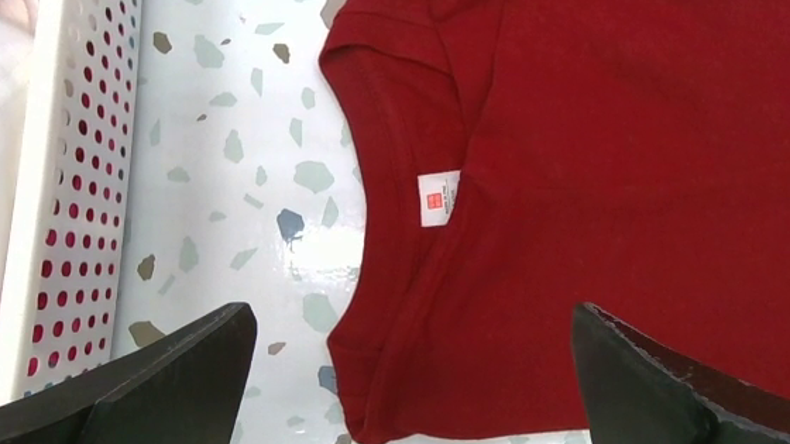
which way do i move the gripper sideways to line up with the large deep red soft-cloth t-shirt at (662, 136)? Right
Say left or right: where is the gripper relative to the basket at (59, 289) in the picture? Right
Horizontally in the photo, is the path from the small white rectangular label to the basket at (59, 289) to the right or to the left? Left
